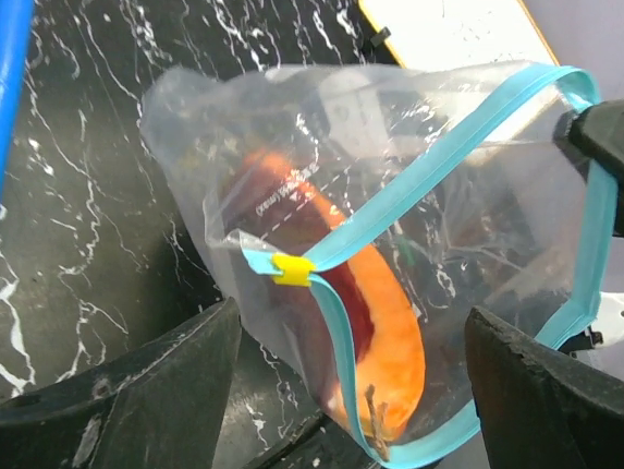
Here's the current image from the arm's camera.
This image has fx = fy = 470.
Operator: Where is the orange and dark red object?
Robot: It is inside the clear zip bag.
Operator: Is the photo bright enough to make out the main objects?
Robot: Yes, the scene is lit well enough to see the main objects clearly.
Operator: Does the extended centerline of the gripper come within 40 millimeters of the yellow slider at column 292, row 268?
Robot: yes
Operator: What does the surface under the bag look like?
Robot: Black marble with white veins
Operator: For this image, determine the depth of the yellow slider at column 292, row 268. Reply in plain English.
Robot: Somewhere near 162 millimeters.
